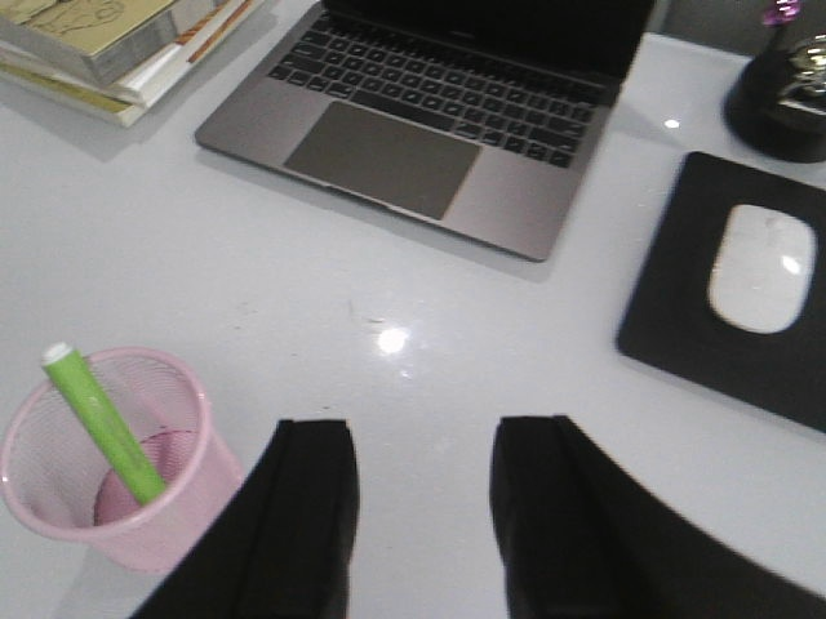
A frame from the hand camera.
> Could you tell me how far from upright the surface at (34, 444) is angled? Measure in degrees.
6°.
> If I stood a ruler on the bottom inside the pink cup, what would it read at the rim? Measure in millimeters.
91 millimeters.
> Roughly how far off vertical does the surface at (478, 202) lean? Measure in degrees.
89°.
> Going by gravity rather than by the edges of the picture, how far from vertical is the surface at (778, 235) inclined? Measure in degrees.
85°.
